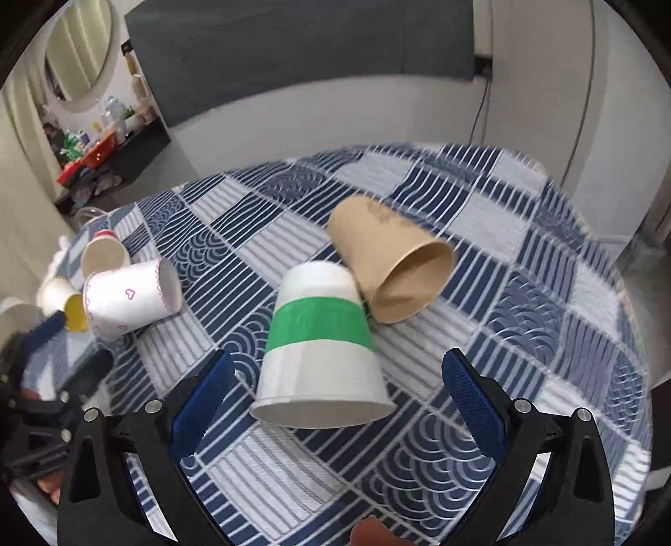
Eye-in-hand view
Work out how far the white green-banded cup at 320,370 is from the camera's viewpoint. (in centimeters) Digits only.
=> 10.8
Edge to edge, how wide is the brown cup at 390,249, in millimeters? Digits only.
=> 52
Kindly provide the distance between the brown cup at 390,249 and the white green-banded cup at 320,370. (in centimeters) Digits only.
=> 8.0
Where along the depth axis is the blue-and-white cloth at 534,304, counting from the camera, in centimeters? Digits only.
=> 17.3
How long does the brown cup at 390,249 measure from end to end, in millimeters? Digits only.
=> 94
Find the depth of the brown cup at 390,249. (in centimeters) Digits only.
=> 14.8
